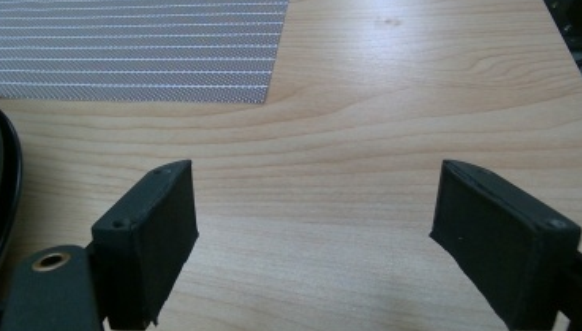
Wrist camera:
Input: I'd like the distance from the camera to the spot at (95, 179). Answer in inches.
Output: 6.9
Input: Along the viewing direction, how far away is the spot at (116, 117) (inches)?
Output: 7.8
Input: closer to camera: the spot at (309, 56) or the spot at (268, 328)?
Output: spot at (268, 328)
